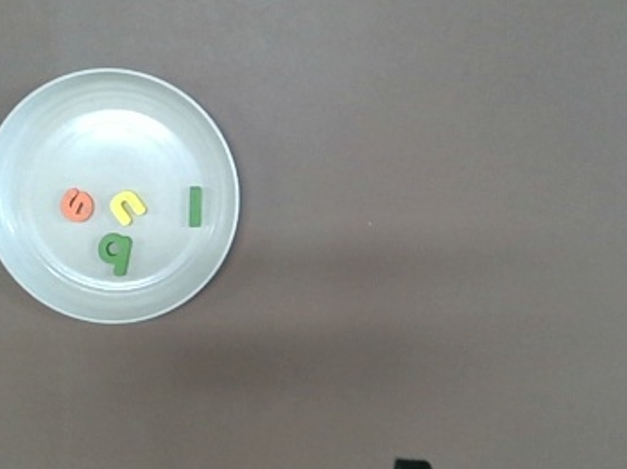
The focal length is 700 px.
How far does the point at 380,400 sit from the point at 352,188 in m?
0.18

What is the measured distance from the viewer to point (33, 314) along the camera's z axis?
554 mm

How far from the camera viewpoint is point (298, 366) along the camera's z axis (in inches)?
22.90

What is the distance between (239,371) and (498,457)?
0.23m

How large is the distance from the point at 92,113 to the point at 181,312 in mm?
176

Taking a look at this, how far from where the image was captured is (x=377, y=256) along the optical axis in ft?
1.89

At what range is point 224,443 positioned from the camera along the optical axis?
0.58 meters

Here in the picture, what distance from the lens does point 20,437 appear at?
0.57 metres

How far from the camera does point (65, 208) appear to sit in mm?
535

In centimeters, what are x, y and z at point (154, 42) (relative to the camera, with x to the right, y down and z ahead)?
(-12.4, -15.1, 53.0)

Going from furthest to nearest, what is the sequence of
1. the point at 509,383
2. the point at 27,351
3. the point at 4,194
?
1. the point at 509,383
2. the point at 27,351
3. the point at 4,194

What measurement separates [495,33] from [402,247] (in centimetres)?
18.4

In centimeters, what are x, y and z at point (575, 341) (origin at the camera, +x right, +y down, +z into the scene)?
(21.6, 8.8, 60.1)

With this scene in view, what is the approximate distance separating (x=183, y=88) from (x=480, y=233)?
0.27m

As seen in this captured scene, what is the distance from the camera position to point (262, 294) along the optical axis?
57.1cm

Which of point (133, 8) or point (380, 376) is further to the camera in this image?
point (380, 376)

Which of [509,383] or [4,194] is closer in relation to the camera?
[4,194]

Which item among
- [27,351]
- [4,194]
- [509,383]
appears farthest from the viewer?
[509,383]

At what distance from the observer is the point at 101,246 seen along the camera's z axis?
1.784 feet

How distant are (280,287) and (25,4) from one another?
302 mm

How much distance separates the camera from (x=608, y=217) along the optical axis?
0.59 metres

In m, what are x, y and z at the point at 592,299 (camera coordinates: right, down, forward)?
(0.228, 0.054, 0.597)
